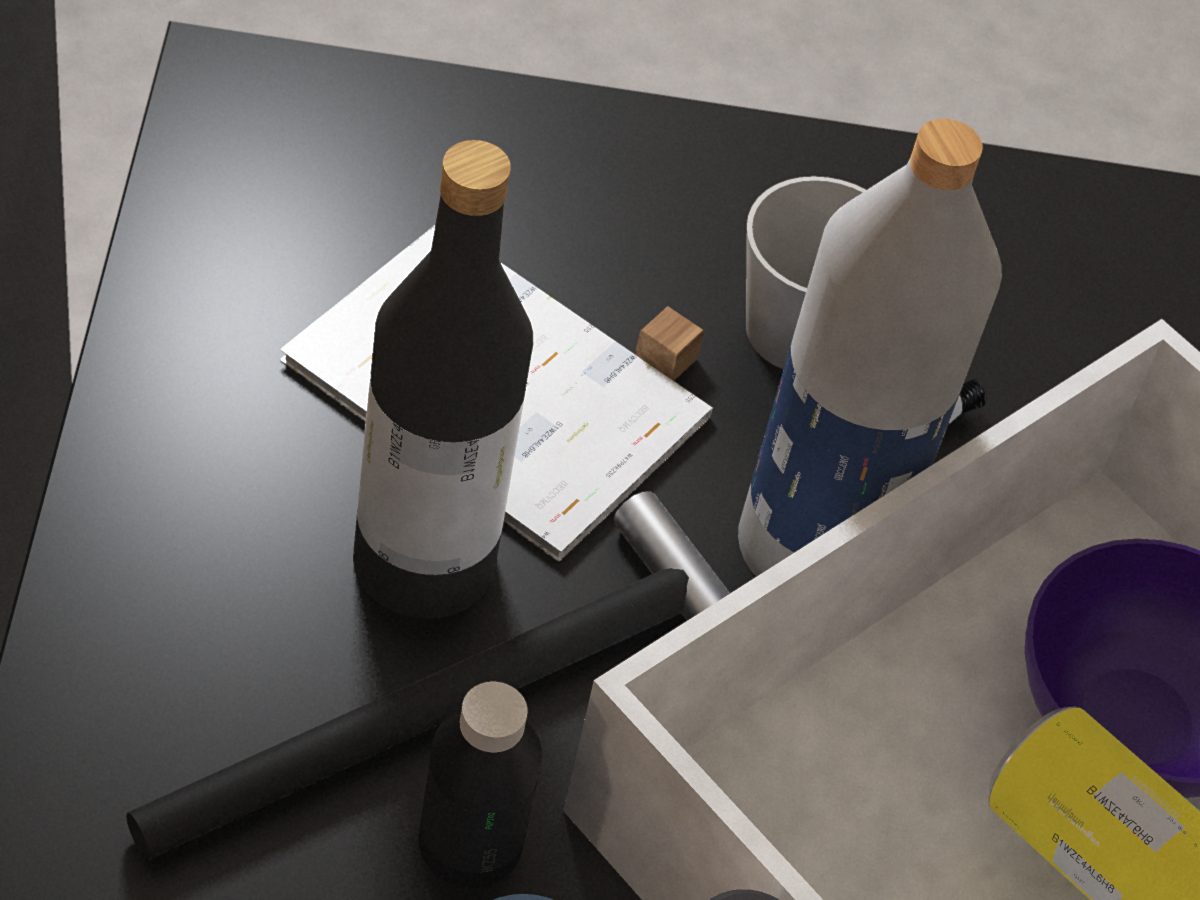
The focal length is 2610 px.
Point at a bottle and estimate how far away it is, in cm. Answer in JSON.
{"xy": [444, 405], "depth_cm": 122.5}
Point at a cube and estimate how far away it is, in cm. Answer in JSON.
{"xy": [669, 343], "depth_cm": 146.8}
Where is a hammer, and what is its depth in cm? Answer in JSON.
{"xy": [445, 688], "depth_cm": 130.9}
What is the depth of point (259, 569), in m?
1.369
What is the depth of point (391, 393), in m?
1.237
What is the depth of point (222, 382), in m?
1.443
